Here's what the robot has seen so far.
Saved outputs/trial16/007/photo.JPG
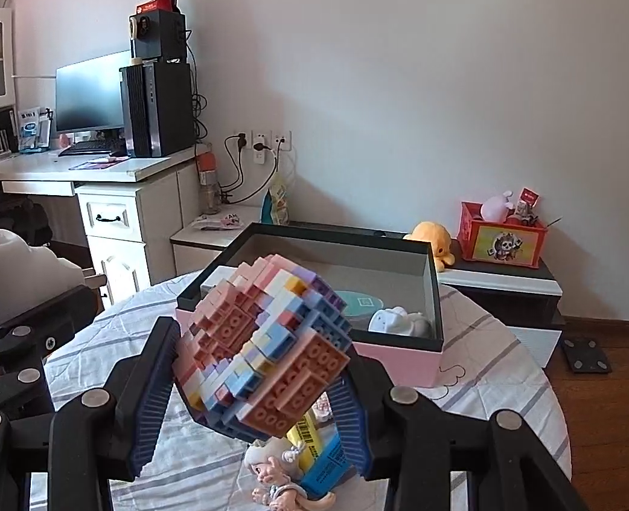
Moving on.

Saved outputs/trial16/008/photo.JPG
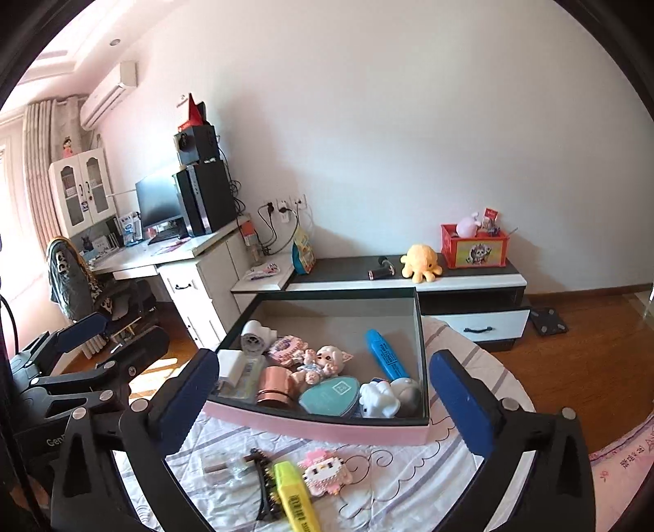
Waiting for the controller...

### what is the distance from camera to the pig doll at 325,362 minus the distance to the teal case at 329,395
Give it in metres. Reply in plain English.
Around 0.042 m, I think.

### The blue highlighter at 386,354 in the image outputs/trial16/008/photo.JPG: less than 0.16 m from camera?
No

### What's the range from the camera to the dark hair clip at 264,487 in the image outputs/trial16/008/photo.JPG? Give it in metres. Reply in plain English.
0.187 m, roughly.

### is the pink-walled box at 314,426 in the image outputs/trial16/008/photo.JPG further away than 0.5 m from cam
No

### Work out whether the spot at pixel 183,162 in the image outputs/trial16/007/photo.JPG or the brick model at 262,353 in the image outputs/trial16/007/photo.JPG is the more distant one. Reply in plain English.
Probably the spot at pixel 183,162 in the image outputs/trial16/007/photo.JPG.

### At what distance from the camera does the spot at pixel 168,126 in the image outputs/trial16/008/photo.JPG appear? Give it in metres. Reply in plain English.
Roughly 1.251 m.

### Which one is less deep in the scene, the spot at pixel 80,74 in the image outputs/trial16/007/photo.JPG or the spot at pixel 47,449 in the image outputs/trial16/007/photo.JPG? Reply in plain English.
That's the spot at pixel 47,449 in the image outputs/trial16/007/photo.JPG.

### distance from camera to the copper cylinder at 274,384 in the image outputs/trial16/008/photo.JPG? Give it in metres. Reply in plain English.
Somewhere near 0.271 m.

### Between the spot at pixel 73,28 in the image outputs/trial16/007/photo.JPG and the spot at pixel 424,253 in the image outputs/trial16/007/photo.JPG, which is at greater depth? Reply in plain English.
It's the spot at pixel 73,28 in the image outputs/trial16/007/photo.JPG.

